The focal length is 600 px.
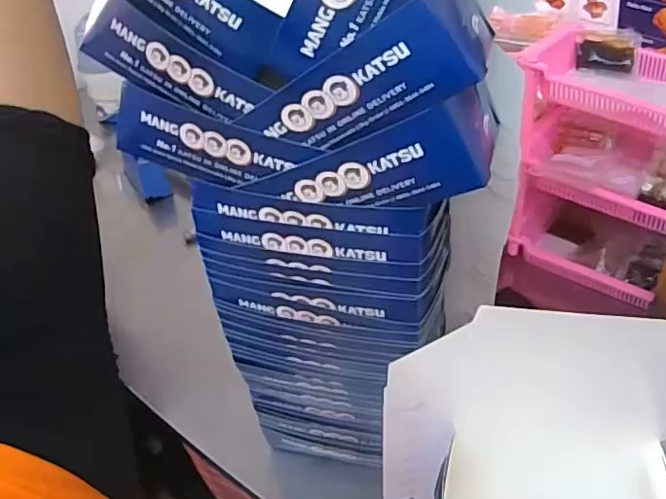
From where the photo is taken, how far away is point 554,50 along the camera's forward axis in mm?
788

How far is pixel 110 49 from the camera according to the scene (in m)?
0.36

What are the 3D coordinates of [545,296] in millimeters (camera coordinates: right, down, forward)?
(314, 73, 851)

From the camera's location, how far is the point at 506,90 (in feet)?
1.40

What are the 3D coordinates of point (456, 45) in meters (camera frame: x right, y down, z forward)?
(0.067, -0.112, 0.311)

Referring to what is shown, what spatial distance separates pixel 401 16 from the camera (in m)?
0.30

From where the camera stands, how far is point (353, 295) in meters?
0.43

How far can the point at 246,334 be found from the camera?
518mm

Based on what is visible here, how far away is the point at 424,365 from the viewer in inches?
16.89

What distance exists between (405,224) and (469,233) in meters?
0.16

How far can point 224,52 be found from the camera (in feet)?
1.12

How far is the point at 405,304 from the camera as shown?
43.0cm

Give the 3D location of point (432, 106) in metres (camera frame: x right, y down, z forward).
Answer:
(0.056, -0.081, 0.330)
